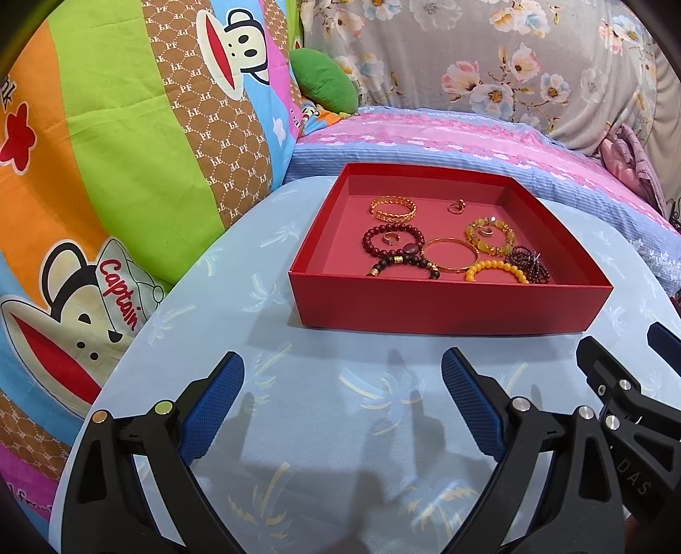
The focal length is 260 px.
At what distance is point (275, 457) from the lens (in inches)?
4.52

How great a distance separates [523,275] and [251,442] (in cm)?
25.0

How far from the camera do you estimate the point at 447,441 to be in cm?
11.5

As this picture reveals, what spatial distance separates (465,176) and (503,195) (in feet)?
0.219

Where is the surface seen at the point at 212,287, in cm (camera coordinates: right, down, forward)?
(-11.9, 1.0, 22.3)

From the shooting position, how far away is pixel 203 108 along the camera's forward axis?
0.839 feet

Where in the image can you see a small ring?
(456, 207)

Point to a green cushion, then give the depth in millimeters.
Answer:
(326, 81), 727 millimeters

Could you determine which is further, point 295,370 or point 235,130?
point 235,130

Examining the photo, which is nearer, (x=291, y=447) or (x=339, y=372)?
(x=291, y=447)

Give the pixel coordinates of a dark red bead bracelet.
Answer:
(393, 241)

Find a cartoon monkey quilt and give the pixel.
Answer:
[128, 141]

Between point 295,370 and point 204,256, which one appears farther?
point 204,256

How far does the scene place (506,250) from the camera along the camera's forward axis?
231 millimetres

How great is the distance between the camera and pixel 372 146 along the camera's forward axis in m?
0.459

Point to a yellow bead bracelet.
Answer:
[496,271]

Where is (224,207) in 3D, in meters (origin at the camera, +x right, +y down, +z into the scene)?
(-0.152, -0.090, 0.311)

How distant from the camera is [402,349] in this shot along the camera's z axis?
0.541 ft

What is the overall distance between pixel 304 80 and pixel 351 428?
93.7 cm

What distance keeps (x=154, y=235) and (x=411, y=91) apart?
1188 mm

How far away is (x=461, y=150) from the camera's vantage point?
46.0cm

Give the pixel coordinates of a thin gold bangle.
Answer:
[451,255]

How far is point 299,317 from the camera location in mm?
178
